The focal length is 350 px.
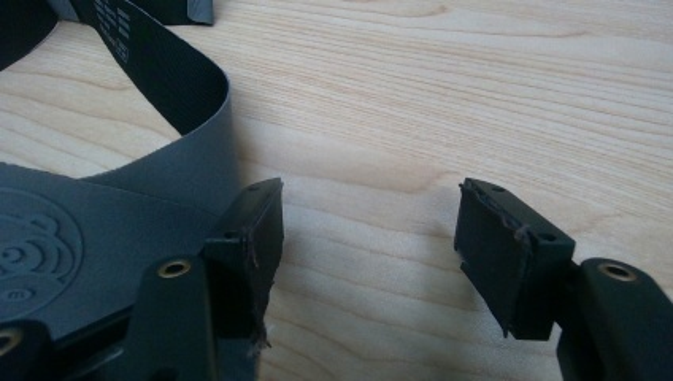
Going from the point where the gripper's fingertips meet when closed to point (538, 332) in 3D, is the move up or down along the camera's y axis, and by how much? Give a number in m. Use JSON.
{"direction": "down", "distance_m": 0.023}

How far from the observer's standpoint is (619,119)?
0.134 metres

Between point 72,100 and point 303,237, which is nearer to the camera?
point 303,237

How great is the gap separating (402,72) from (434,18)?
4.2 cm

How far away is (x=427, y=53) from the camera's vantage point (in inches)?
6.05

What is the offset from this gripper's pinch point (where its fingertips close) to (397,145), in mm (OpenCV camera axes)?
(14, -23, 16)

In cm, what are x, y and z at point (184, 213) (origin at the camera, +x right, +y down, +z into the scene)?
(-3.6, 0.6, 8.2)

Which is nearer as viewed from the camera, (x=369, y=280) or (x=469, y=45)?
(x=369, y=280)

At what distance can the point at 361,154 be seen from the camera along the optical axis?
0.415ft

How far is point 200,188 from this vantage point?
8.6 cm

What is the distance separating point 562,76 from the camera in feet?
0.478

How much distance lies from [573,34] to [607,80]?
0.031 meters

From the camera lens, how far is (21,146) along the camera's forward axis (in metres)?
0.130

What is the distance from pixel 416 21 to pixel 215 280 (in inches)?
6.02

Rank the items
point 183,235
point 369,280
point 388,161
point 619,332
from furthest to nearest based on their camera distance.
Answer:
point 388,161 > point 369,280 > point 183,235 > point 619,332

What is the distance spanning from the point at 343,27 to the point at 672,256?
5.95 inches

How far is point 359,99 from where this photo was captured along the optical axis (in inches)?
5.52

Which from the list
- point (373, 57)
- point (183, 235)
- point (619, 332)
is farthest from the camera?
point (373, 57)

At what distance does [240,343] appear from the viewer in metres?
0.071

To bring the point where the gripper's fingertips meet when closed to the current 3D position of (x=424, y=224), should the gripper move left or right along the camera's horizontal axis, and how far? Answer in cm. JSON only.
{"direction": "right", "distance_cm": 2.0}

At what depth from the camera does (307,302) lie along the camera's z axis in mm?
100

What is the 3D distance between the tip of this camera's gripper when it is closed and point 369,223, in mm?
5

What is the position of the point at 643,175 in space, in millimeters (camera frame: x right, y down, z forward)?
(109, -5, 121)

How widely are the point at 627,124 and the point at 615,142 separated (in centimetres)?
1.2

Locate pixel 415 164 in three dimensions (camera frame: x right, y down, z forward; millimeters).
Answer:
(28, -9, 124)

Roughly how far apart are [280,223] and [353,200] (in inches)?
1.30

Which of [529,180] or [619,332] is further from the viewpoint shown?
[529,180]
